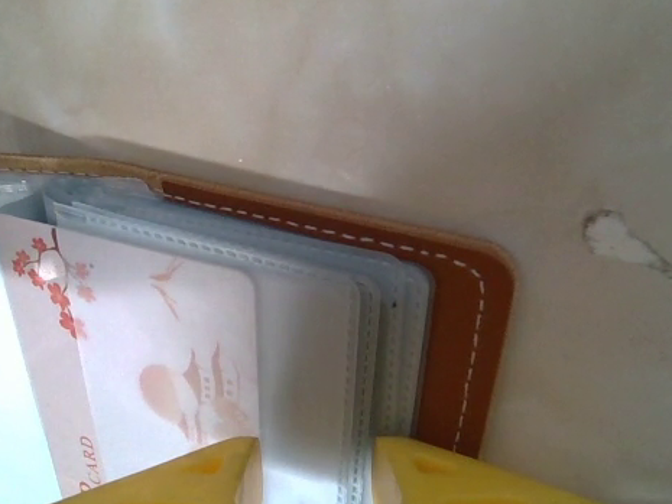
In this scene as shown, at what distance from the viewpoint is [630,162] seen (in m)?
0.066

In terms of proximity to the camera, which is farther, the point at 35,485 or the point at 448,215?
the point at 35,485

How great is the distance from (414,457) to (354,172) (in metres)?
0.041

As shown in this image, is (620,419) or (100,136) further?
(100,136)

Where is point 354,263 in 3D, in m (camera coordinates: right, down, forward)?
(0.003, 0.002, 0.080)

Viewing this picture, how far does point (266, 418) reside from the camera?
3.73 inches

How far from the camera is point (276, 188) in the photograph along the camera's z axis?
88 mm

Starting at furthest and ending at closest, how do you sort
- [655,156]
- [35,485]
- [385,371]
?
[35,485], [385,371], [655,156]

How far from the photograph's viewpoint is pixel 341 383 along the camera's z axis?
8.7cm

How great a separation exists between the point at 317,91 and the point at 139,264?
1.56 inches

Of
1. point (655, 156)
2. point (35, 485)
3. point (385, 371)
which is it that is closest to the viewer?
point (655, 156)

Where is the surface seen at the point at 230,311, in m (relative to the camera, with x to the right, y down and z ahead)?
(-0.016, 0.009, 0.088)

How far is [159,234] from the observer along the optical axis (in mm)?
88

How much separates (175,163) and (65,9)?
0.102ft

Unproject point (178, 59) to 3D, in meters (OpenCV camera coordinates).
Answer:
(-0.024, -0.030, 0.087)

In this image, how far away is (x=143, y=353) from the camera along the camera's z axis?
98 mm

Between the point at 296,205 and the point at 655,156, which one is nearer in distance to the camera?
the point at 655,156

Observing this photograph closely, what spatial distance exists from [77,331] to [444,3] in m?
0.082

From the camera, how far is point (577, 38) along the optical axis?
6.4 cm

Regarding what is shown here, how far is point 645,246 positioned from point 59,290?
0.092 metres

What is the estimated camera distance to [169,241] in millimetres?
87

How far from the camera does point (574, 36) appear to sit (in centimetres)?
6.4
